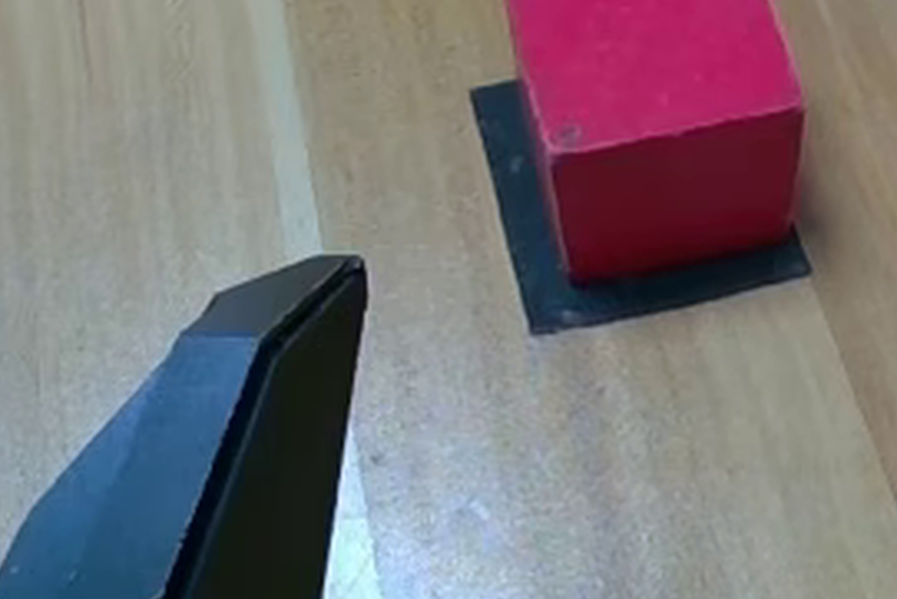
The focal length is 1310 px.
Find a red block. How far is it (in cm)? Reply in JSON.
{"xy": [653, 54], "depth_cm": 19.8}
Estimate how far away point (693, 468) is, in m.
0.205
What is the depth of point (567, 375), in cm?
21.4
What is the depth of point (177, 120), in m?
0.243
